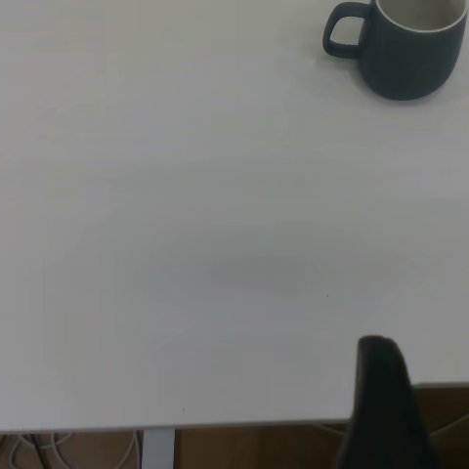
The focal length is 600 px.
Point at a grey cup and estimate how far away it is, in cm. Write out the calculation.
Position in the image: (405, 44)
Edges: (324, 50), (459, 50)
Span in pixels = 459 - 324 = 135 px
True span ≈ 12.4 cm
Depth = focal length * true span / span in pixels = 600 * 12.4 / 135 = 55.1 cm
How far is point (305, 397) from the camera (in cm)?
45.8
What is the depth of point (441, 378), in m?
0.465
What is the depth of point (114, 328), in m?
0.479
